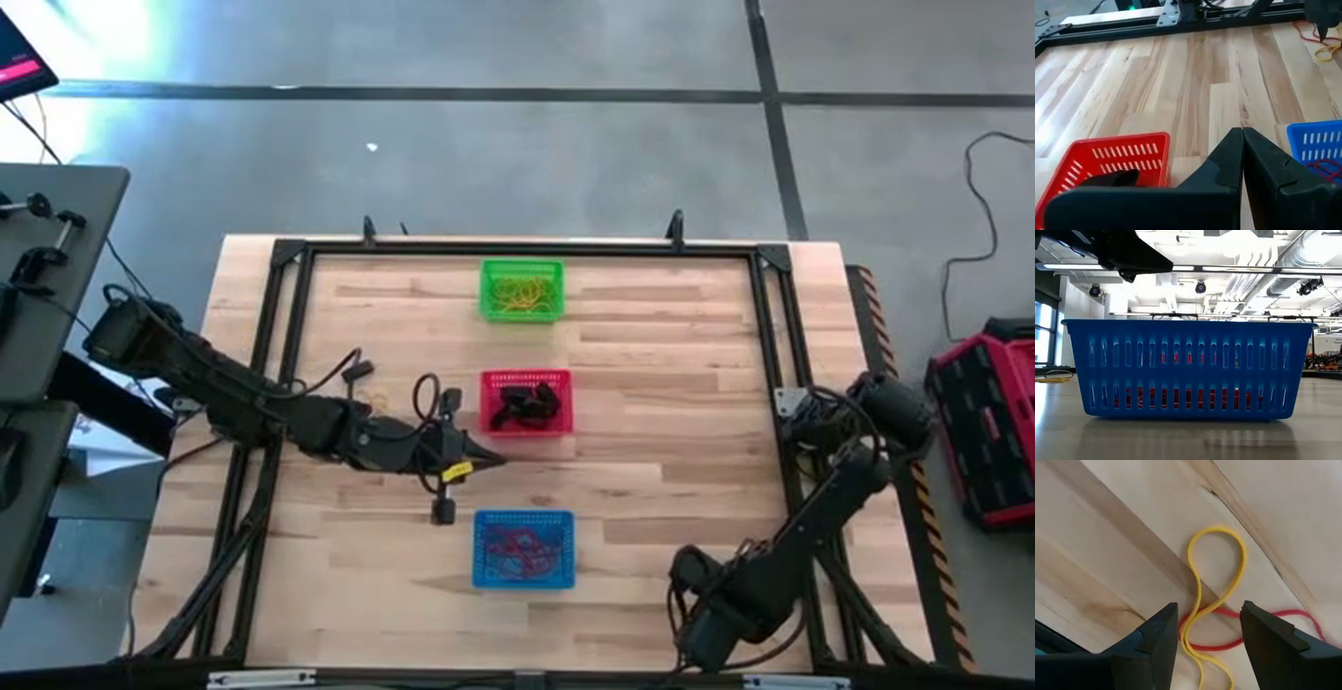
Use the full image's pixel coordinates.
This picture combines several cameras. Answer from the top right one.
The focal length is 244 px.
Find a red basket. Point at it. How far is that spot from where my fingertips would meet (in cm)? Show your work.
Where the fingertips would meet: at (1244, 139), depth ~ 11.0 cm
Red basket: at (1101, 162), depth ~ 28.1 cm
Forward = object depth - fingertip depth = 28.1 - 11.0 = 17.1 cm
Right of the fingertips ~ -15.0 cm
Down from the fingertips ~ 5.7 cm
Total distance = sqrt(forward**2 + right**2 + down**2) = sqrt(17.1**2 + (-15.0)**2 + 5.7**2) = 23.4 cm
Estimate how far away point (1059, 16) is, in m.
3.293
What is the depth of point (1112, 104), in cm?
40.0
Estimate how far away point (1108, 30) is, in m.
0.589
